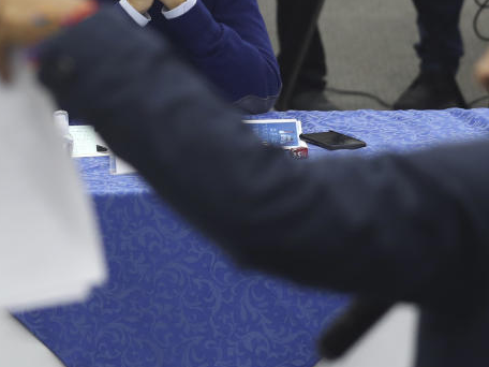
> camera to point (438,197) distance pls
I need it in feet.
Roughly 7.1 feet
> what is distance of the dark shoe at (431,93) to the camera
I need it in feet.
Roughly 15.9 feet
> How far does point (452,195) lie from the point of view of this shot? I need it in feet.
Roughly 7.1 feet
> How far is point (432,335) to the dark shoe at (431,93)? I need it in feet.
Roughly 8.5 feet
> Measure how far point (452,195) and point (84,88) are from each other. I need it in feet.
Roughly 1.3 feet
> Estimate how far from the lens point (84,88) is. I need it in feet.
Roughly 7.2 feet
> How much distance separates the camera from point (432,335)? I need it in feet.
Roughly 7.5 feet
